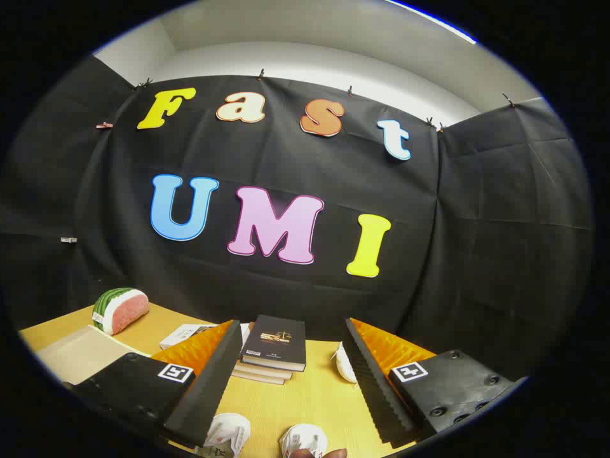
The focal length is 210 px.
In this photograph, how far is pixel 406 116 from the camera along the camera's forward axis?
2.973ft

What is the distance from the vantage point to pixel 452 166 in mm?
855

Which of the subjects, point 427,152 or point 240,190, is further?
point 427,152

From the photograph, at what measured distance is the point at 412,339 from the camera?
2.670ft

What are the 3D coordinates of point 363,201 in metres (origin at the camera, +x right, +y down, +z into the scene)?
(0.246, -0.132, 0.854)

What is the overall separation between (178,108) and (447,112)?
5.412ft

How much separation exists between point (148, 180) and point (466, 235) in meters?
1.47

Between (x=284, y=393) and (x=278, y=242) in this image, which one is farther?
(x=278, y=242)

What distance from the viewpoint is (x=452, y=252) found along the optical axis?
2.593 ft

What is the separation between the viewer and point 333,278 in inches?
32.89

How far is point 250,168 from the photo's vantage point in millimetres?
796

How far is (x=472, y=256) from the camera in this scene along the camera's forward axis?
2.247 ft

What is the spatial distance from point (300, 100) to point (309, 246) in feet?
2.62

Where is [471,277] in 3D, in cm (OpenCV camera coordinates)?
(72.0, 22.8, 66.2)

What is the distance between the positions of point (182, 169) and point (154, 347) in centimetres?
79.7

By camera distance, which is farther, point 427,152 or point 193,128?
point 427,152

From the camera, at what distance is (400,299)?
881 millimetres
